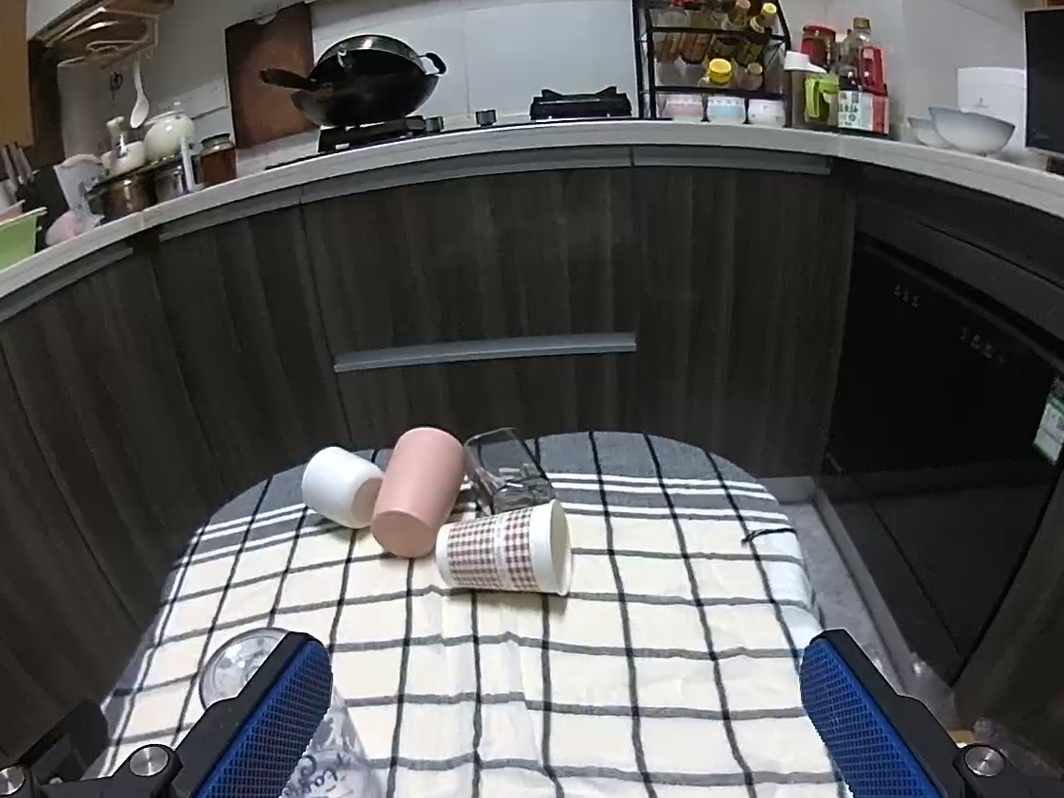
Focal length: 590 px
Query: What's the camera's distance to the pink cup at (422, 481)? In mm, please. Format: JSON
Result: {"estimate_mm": 494}
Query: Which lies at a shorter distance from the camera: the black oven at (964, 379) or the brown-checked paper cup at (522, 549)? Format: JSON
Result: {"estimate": "brown-checked paper cup"}
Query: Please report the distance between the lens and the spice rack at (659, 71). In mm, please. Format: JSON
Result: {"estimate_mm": 1179}
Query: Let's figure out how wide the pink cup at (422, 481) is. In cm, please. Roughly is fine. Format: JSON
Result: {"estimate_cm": 6}
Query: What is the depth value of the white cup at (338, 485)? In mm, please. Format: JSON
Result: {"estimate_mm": 505}
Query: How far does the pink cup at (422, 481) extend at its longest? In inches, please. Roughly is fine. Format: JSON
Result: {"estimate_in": 5}
